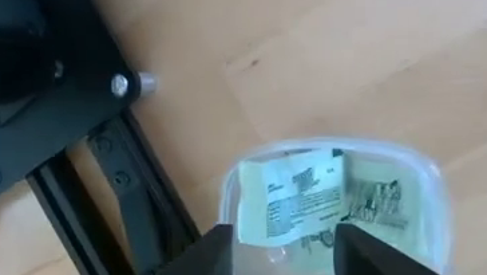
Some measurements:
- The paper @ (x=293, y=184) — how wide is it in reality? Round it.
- Approximately 4 centimeters
